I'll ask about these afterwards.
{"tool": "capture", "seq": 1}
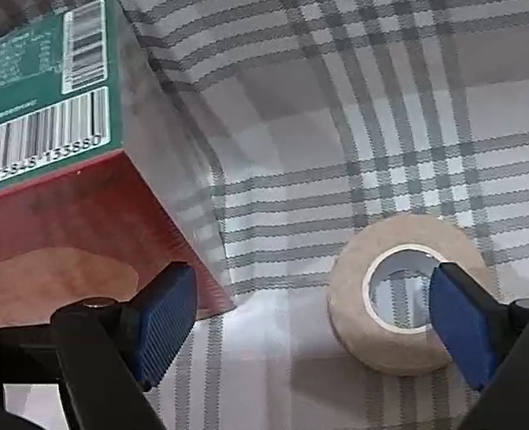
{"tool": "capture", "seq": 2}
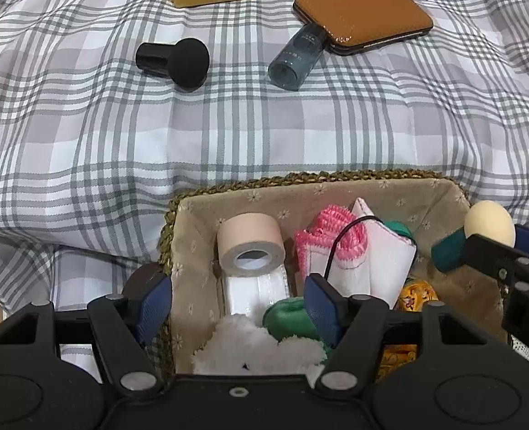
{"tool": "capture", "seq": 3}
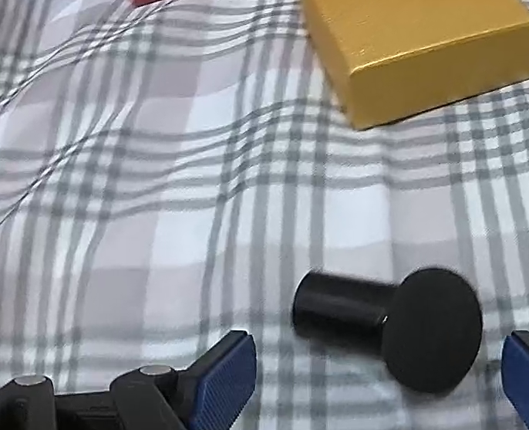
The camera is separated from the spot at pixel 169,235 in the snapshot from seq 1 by 0.156 m.
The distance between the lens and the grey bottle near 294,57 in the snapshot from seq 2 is 0.234 m.
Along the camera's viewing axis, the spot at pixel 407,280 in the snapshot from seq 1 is 0.195 m out.
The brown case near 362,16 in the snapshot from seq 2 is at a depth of 0.277 m.
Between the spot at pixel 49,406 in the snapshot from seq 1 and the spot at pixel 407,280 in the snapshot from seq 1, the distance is 0.134 m.
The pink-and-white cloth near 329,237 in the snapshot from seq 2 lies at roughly 0.229 m from the camera.
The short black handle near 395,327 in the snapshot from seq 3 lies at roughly 0.156 m from the camera.
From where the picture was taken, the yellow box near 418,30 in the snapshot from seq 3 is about 0.218 m away.
